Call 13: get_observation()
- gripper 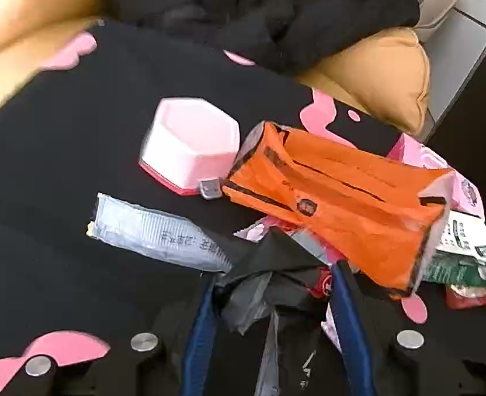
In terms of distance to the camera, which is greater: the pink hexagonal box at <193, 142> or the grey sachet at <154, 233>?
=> the pink hexagonal box
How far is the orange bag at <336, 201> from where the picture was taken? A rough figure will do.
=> ~20cm
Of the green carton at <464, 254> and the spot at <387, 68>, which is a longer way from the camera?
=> the spot at <387, 68>
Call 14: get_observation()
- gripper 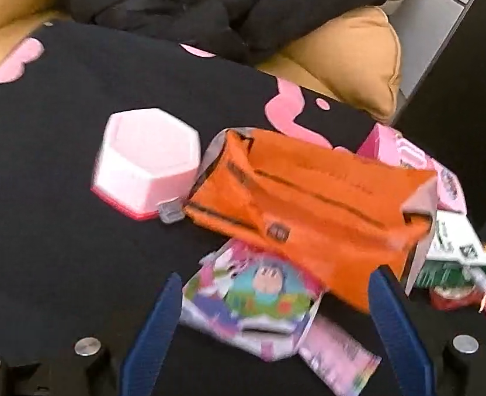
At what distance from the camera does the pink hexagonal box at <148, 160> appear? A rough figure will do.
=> ~20cm
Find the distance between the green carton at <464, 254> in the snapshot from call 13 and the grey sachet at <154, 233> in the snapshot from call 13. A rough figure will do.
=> ~23cm
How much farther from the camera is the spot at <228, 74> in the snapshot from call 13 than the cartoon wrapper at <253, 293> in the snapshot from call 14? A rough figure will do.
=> 19cm
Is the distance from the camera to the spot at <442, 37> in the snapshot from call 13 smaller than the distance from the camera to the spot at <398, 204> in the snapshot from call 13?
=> no
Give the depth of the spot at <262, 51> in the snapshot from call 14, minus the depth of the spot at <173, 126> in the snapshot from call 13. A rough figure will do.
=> 26cm
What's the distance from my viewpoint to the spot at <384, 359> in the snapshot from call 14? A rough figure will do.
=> ~20cm
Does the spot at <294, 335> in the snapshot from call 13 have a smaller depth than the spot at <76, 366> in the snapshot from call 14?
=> no
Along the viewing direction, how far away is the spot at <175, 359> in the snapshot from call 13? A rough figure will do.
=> ~8cm
